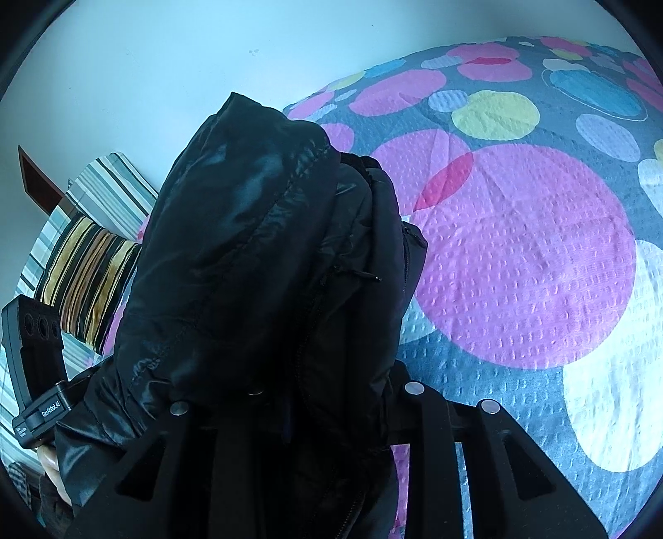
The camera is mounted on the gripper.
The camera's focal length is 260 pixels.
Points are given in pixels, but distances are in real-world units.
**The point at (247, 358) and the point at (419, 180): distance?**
Roughly 17.6 cm.

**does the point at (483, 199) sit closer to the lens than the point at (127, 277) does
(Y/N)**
Y.

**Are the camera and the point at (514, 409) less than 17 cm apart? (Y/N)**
Y.

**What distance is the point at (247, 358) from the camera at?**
Roughly 8.0 cm.

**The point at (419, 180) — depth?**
Roughly 18.5 cm.

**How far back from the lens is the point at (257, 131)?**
Roughly 8.4 cm.

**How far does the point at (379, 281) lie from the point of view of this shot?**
Roughly 8.6 cm.

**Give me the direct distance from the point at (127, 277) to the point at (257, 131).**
Roughly 84.7 cm.

